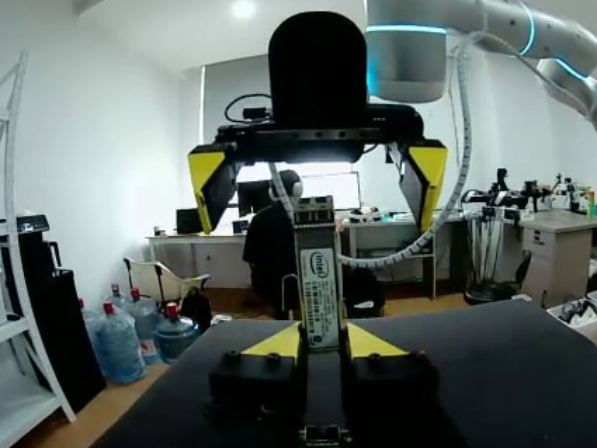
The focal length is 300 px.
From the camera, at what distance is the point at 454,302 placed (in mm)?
2285

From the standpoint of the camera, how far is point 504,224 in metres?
1.852

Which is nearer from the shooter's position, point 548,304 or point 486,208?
point 548,304

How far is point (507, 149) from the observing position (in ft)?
7.936

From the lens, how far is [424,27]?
24.7 cm

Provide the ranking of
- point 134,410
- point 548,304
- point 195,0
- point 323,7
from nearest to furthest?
point 134,410 → point 548,304 → point 195,0 → point 323,7

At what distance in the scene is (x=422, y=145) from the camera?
0.424 feet

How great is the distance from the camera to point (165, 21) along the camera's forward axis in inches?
73.56

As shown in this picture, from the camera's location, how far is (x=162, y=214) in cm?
277.4

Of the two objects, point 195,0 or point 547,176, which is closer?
point 195,0

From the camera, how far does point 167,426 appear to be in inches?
10.65

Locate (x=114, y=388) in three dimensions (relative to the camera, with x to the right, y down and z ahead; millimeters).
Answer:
(-1098, 961, 1287)

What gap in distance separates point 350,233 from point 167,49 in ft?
8.326

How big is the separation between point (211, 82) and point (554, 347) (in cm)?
350.7

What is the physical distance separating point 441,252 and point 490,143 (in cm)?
124.7

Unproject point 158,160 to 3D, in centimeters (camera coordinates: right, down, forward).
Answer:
(-142.9, -62.2, 270.4)

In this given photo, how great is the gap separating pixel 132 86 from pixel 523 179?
397.0 centimetres

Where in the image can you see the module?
(316, 271)
